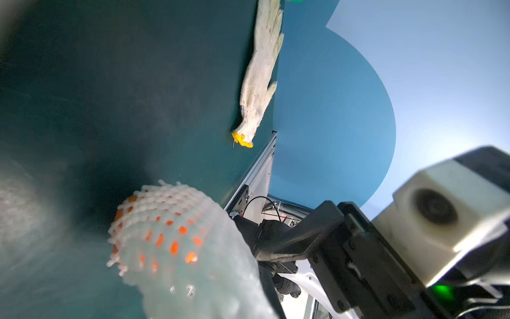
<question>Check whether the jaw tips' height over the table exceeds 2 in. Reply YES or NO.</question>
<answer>YES.</answer>
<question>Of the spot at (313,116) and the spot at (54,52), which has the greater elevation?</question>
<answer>spot at (313,116)</answer>
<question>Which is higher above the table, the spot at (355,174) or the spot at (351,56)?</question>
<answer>spot at (355,174)</answer>
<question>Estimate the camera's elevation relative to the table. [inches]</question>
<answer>5.2</answer>
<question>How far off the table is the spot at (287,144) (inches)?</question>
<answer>1.7</answer>
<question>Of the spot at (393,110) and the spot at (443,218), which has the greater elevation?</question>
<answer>spot at (393,110)</answer>
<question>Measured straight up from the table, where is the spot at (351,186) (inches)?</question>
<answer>10.2</answer>
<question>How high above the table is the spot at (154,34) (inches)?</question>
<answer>0.0</answer>
